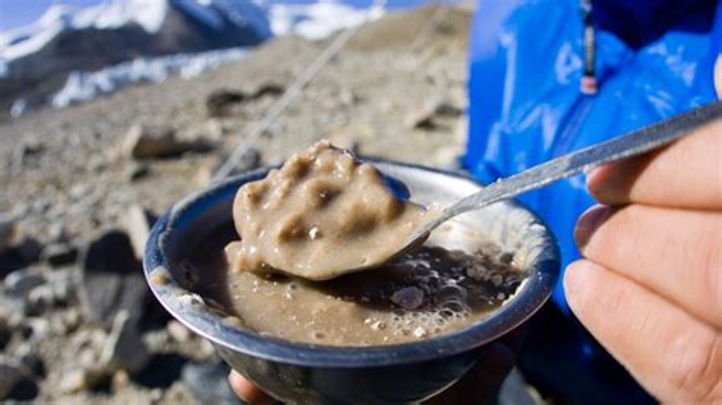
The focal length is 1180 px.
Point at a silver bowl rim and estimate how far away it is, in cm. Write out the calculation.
Position in the image: (317, 352)
Endpoints: (146, 279), (533, 312)
Apparent span = sqrt((533 - 146)^2 + (312 - 279)^2) = 388 px
Real span ≈ 11.8 cm
Distance from the camera = focal length * real span / apparent span = 1180 * 11.8 / 388 = 35.9 cm
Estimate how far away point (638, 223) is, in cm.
34.6
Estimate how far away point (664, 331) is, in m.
0.344
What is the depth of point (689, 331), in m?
0.339
